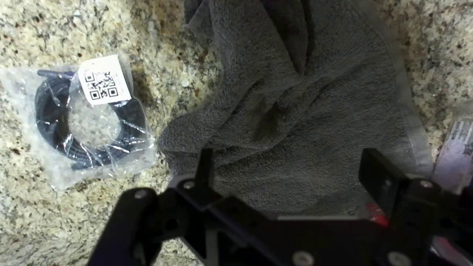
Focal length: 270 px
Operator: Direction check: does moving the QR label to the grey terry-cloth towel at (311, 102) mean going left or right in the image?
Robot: right
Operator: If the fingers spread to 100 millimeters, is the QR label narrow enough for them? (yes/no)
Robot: yes
